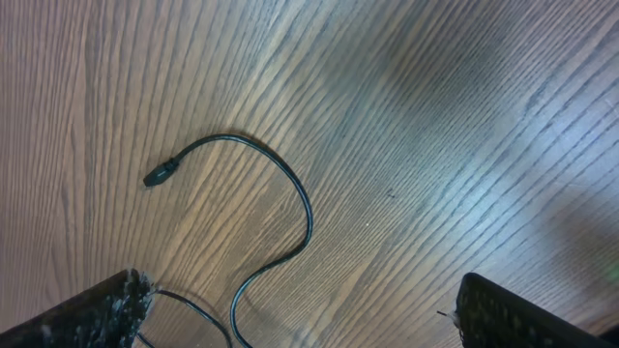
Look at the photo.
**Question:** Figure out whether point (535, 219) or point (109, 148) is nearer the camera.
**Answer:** point (535, 219)

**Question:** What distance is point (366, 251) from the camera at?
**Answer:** 28.0 cm

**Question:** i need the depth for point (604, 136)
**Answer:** 20.3 cm

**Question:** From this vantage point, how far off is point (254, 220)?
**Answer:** 28.7 cm

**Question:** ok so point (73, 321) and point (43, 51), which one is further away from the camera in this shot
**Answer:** point (43, 51)

